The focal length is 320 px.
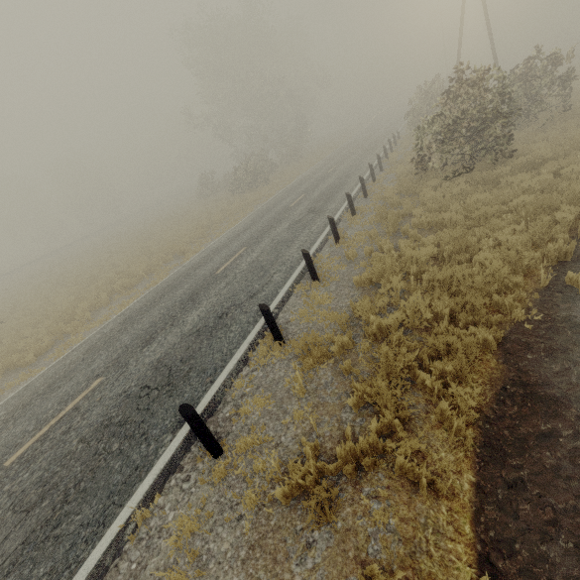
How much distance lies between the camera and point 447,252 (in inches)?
297

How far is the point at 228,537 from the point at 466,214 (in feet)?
30.4

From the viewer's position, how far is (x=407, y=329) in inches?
236

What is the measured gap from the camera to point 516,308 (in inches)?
218

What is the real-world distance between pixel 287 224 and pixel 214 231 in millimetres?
7593

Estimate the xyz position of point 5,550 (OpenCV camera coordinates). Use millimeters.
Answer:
(-4006, 3670, 4708)

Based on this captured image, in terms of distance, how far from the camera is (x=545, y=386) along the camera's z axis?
14.1 ft

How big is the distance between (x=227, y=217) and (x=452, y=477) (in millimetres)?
21953

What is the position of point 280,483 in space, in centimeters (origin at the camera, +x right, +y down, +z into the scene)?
(-12, 237, 396)

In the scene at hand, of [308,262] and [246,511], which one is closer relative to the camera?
[246,511]

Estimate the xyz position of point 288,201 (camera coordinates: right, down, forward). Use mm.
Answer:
(-98, -5327, 18950)

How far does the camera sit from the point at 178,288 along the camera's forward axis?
12.1 m

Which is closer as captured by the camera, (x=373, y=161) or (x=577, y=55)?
(x=373, y=161)

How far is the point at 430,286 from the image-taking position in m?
6.82

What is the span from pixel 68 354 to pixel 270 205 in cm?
1349

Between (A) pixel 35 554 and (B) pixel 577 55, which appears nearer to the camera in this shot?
(A) pixel 35 554

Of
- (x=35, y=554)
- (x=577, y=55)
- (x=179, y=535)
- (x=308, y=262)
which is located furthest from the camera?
(x=577, y=55)

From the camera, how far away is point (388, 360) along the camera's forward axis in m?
4.93

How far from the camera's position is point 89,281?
19394 mm

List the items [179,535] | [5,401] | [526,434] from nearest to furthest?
1. [526,434]
2. [179,535]
3. [5,401]

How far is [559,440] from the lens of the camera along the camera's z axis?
145 inches
